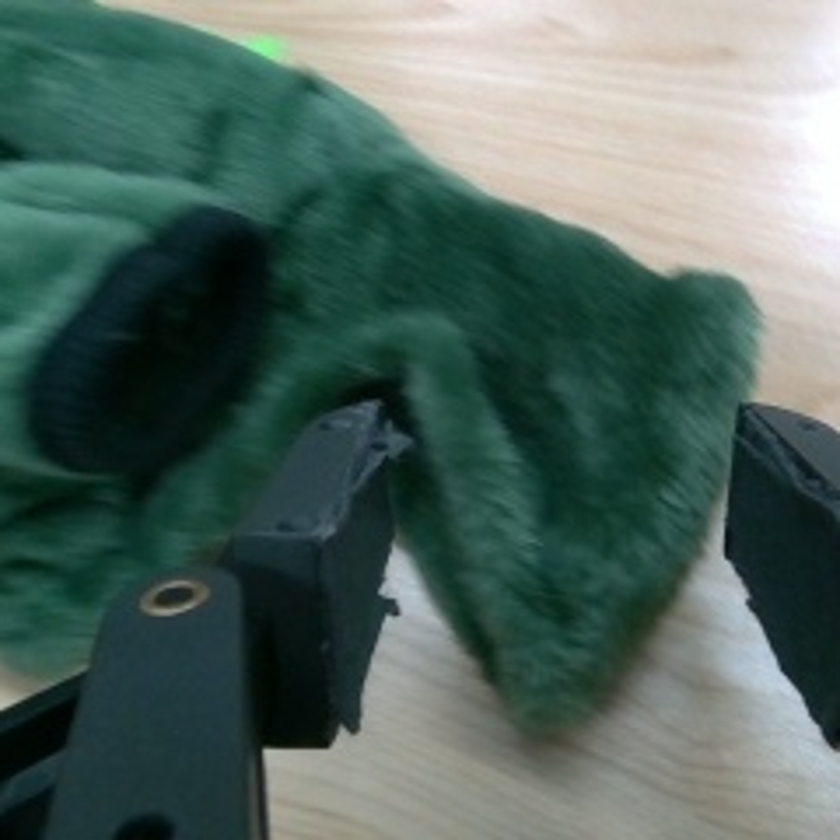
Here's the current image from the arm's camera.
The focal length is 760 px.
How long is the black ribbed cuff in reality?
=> 2.2 inches
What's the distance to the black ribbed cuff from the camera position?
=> 5.4 inches
